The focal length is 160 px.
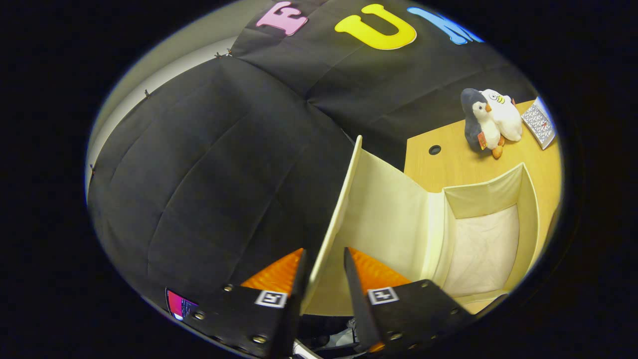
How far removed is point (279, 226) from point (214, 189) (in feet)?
1.040

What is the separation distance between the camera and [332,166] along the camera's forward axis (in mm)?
841

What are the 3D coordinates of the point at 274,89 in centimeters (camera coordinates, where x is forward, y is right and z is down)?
(70.6, -26.1, -59.3)

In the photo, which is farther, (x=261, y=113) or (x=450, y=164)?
(x=261, y=113)

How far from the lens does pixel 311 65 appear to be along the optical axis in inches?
24.83

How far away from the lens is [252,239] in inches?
22.22

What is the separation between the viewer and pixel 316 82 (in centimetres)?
72.6

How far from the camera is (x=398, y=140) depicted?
82.7cm

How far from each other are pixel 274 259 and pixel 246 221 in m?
0.216

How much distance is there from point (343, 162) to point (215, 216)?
691 mm

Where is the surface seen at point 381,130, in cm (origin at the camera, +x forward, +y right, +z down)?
(83.0, 32.2, -35.7)

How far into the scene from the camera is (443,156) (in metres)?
0.493

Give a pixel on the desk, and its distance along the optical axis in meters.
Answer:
(448, 164), 0.455 meters

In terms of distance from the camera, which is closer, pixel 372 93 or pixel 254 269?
pixel 254 269

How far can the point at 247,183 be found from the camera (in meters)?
0.596

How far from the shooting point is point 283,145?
0.712m

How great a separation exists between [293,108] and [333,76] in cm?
29.4

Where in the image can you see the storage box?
(529, 199)

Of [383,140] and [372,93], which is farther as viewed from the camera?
[383,140]
